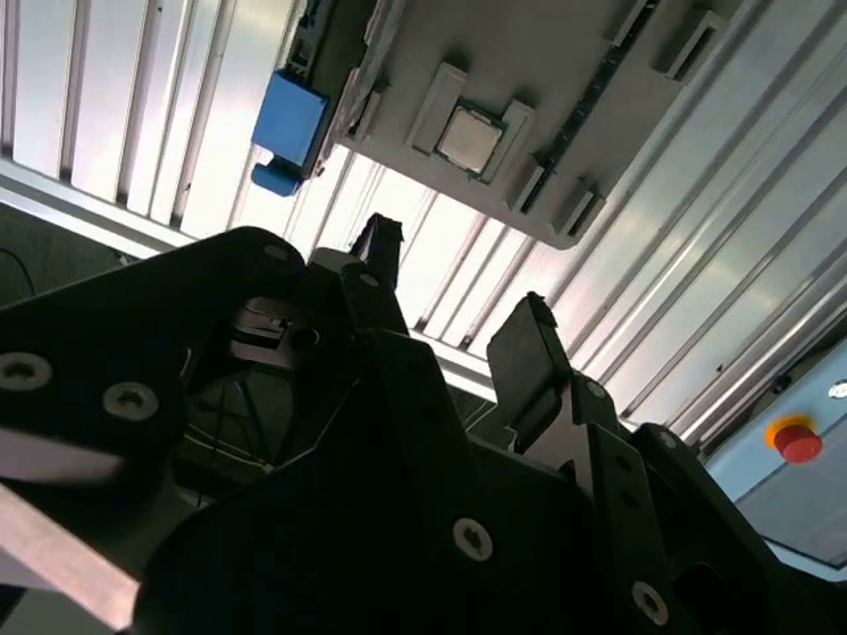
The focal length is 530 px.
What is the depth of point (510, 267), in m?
0.392
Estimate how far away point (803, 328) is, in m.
0.406
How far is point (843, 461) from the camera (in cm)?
42.7
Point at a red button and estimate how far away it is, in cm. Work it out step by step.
Position in the image: (798, 443)
Edges: (783, 458), (811, 429)
Span in the image = √((811 - 783)² + (458 - 429)²) = 40 px
Physical span ≈ 2.9 cm
Distance from the camera = focal length × physical span / span in the image = 530 × 2.9 / 40 = 38.4 cm
